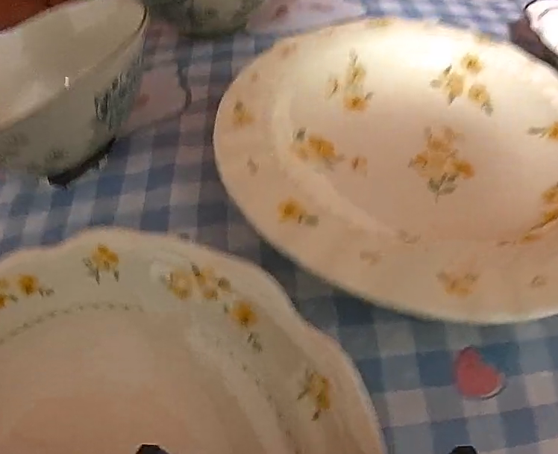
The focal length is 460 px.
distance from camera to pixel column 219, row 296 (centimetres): 15.4
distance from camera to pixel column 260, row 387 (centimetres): 14.6
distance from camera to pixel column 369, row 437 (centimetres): 11.2
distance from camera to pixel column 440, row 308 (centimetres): 14.3
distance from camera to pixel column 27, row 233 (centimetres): 22.5
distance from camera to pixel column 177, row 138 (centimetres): 25.5
